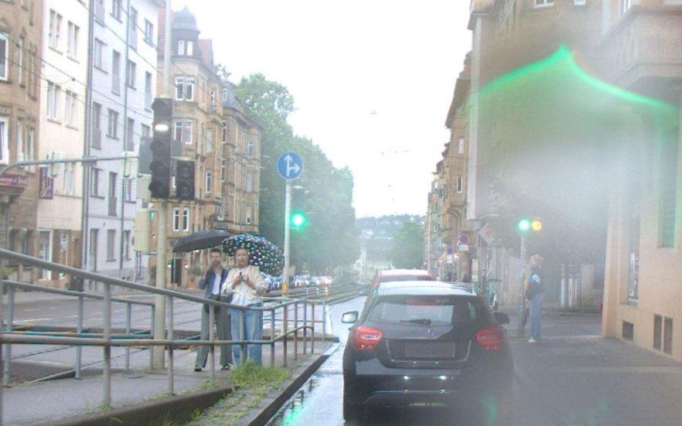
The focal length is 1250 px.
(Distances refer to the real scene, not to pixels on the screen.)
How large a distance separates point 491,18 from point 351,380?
60948 mm

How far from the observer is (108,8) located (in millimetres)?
75726

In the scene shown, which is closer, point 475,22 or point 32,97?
point 32,97

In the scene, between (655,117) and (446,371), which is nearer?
(446,371)

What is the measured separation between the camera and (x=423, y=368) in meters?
12.3

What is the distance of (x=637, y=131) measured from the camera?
80.0 ft

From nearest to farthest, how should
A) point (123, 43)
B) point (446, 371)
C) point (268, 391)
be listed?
point (446, 371)
point (268, 391)
point (123, 43)

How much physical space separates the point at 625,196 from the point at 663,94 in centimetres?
475

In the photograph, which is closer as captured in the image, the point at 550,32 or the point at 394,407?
the point at 394,407

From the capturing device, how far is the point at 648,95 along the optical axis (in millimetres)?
21500

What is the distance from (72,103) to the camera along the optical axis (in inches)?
2736

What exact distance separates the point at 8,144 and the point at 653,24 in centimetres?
4211

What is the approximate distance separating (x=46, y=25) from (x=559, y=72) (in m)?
26.6

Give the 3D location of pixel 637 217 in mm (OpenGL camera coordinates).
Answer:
(6157, -83, -25581)

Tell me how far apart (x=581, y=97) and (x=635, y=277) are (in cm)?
2758

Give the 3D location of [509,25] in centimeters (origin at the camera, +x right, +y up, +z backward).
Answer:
(838, 887, -6200)

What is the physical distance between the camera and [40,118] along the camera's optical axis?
63.4 meters

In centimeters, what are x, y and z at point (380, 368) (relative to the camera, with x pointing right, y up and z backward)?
(39, -146, -1228)

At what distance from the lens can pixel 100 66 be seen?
7490 cm

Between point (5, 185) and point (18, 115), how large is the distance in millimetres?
3148

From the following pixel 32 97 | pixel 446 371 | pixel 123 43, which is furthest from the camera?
pixel 123 43

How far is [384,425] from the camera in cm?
1252

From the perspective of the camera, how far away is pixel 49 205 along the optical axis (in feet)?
214
